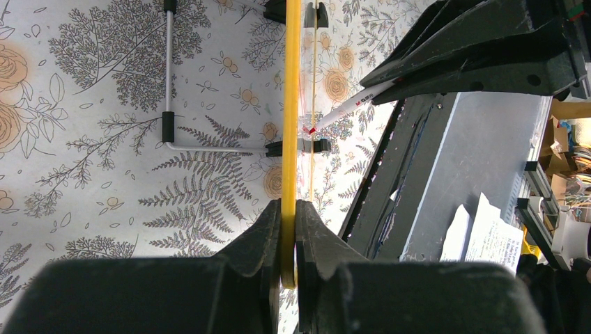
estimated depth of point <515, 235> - 27.6 in
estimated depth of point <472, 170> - 23.6 in
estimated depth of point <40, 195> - 8.4 in
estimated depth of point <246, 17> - 11.9 in
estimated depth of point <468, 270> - 1.3 in
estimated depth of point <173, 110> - 10.4 in
